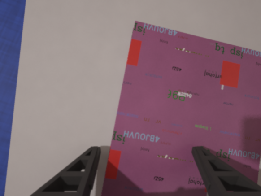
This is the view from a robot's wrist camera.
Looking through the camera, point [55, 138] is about 137 mm away.
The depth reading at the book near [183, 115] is 135 mm.
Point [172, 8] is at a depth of 155 mm.
